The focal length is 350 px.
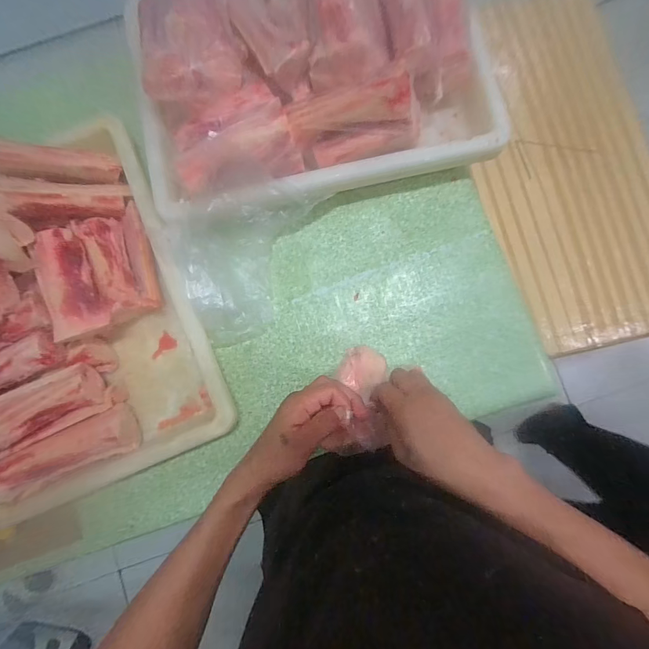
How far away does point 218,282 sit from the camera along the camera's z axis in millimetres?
583

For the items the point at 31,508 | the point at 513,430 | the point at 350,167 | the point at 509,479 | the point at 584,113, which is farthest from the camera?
the point at 513,430

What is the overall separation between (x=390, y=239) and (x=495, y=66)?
60.4 cm

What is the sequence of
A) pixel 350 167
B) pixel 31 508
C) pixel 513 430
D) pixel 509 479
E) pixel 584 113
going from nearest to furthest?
pixel 509 479
pixel 350 167
pixel 31 508
pixel 584 113
pixel 513 430

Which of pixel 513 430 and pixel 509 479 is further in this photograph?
pixel 513 430

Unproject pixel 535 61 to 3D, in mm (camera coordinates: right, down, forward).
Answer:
(541, -676, 852)

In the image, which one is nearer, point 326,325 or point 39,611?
point 326,325

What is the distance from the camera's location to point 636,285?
78.9 centimetres

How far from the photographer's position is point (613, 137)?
80.7 centimetres

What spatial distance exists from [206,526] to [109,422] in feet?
1.161

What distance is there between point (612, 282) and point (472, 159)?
0.519 m

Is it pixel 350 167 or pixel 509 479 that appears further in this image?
pixel 350 167

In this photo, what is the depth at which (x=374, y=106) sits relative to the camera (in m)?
0.517

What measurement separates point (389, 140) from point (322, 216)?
0.585 ft

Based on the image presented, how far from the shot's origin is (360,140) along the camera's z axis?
55.8 cm

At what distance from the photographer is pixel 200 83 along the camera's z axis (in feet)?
1.776

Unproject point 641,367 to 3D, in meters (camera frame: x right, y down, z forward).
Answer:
(1.376, 0.185, 1.472)

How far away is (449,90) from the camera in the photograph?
0.604m

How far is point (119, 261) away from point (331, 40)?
0.507m

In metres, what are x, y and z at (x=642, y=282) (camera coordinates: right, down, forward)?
(0.746, -0.098, 0.789)

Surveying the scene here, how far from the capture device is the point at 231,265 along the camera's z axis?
2.007 ft

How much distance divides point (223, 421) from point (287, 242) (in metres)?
0.335

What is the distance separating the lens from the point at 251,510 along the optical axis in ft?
1.146
